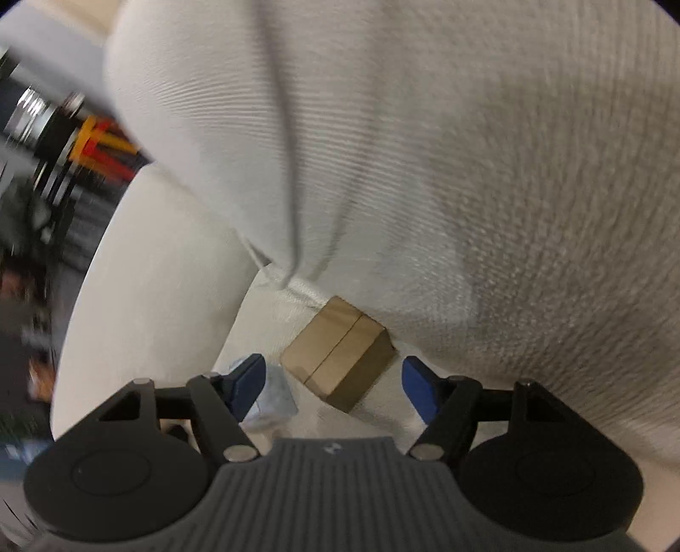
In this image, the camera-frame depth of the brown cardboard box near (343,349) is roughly 9.0 in.
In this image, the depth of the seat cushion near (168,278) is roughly 14.9 in.
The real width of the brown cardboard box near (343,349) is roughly 2.8 in.
